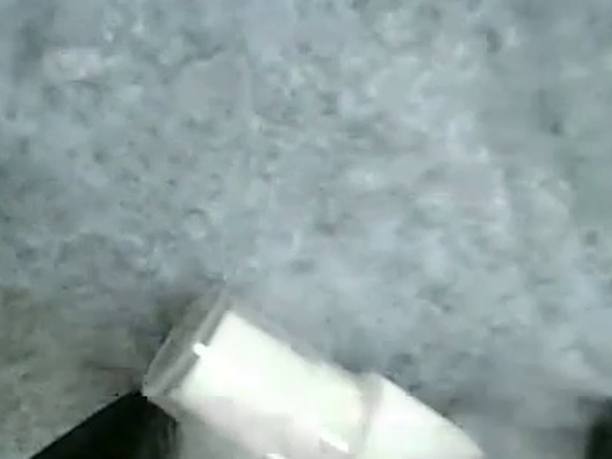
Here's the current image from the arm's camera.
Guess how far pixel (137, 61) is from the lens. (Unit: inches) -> 3.5
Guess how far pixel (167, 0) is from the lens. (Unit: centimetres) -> 8.6
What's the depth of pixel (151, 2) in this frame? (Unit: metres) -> 0.086
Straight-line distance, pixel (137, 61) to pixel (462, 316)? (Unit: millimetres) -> 52
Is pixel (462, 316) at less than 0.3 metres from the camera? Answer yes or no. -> yes
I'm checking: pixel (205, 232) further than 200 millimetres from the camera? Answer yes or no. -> no
